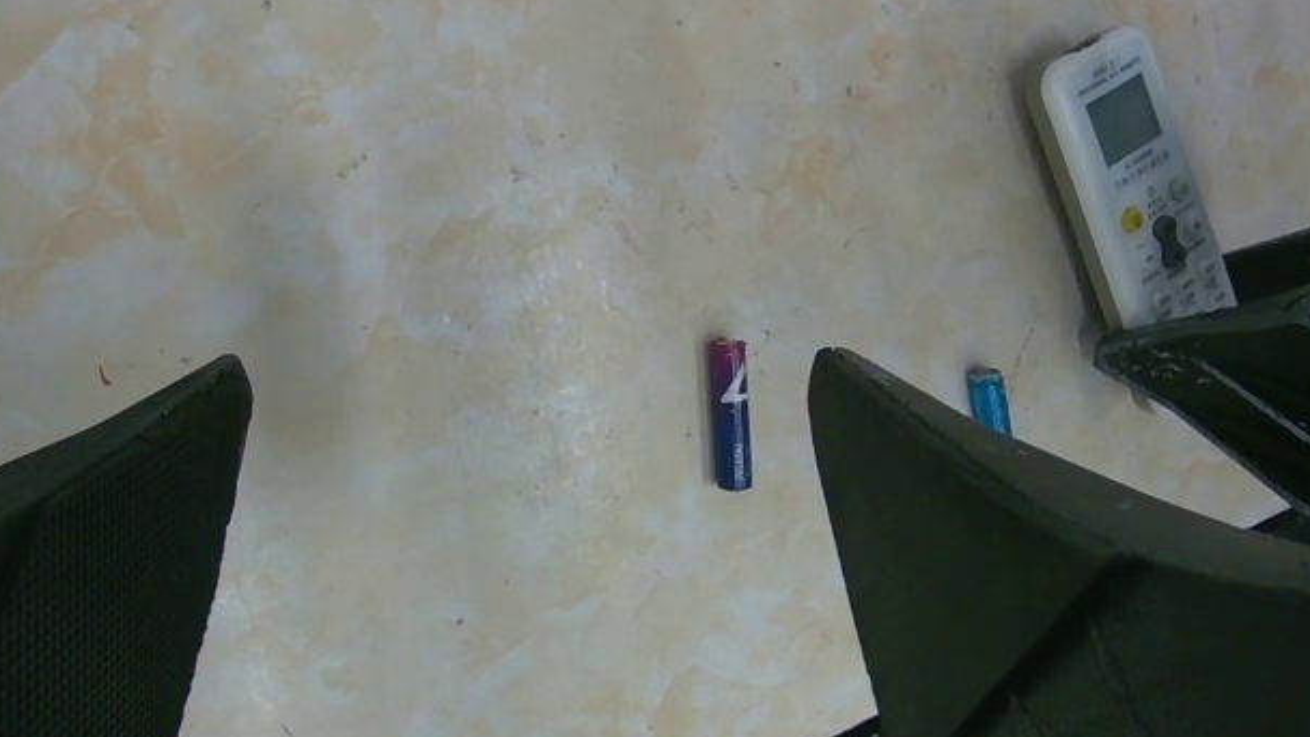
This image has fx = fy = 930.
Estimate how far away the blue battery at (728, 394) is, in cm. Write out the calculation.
Physical size: about 4.4 cm
Opposite edges: (726, 338), (733, 489)
Size in pixels = sqrt((733 - 726)^2 + (489 - 338)^2) = 151 px
Depth = focal length * physical size / size in pixels = 930 * 4.4 / 151 = 27.1 cm
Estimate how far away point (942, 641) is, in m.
0.101
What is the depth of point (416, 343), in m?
0.243
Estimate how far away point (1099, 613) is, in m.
0.074
